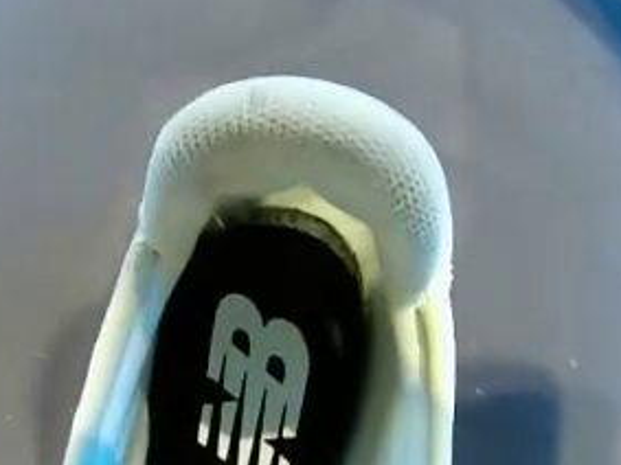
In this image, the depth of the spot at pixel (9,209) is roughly 16.7 cm.
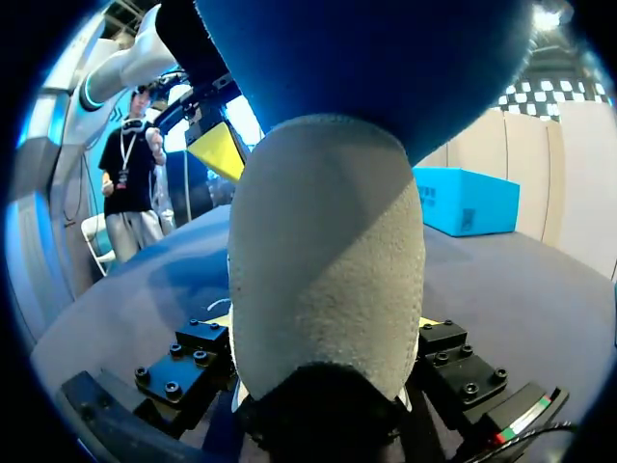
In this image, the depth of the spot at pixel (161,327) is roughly 12.3 cm.
